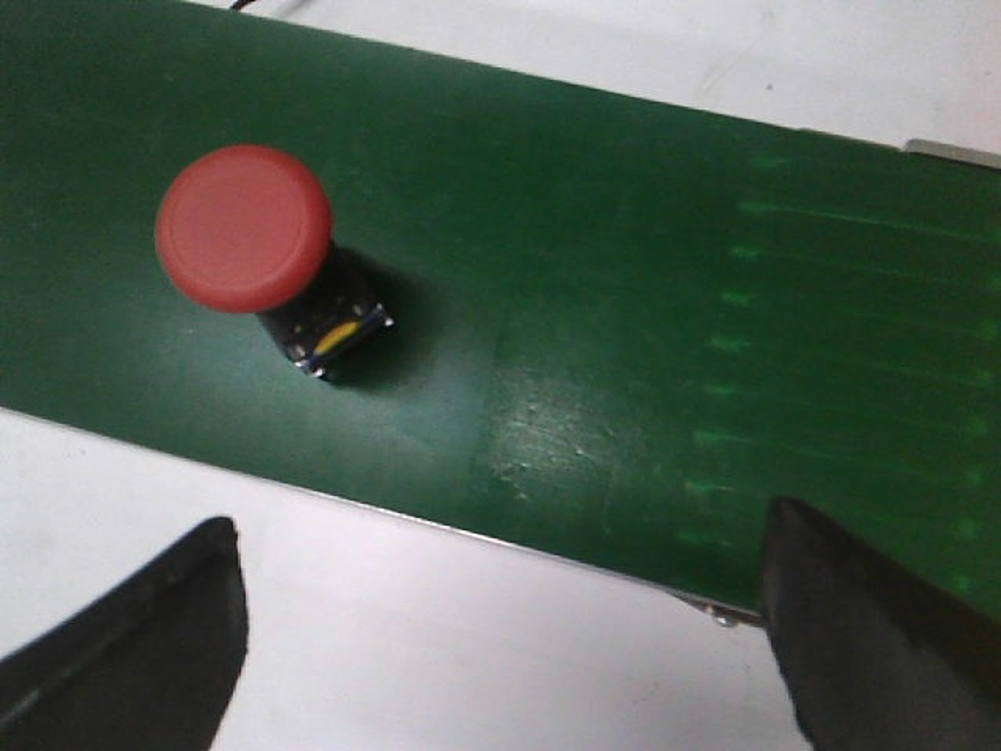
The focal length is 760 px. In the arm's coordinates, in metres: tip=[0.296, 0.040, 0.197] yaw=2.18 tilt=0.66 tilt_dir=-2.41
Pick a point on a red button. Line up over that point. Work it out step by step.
Red button: at (244, 219)
Spot straight below the gripper: (552, 581)
Gap right in the image ≈ -0.057 m
Gap up in the image ≈ 0.075 m
Image right, in the arm's axes = (cos(yaw), sin(yaw)) = (cos(2.18), sin(2.18)) = (-0.572, 0.820)
Image up, in the arm's axes = (-sin(yaw), cos(yaw)) = (-0.820, -0.572)
Move = gap right × image right + gap up × image up = -0.057 × (-0.572, 0.820) + 0.075 × (-0.820, -0.572) = (-0.029, -0.090) m
Target = tip + move = (0.296, 0.040) + (-0.029, -0.090) = (0.267, -0.050) m
Length of the move = √((-0.029)² + (-0.090)²) = 0.095 m
Lined up before the move (within 0.02 m)? 0.095 ≥ 0.02, so no
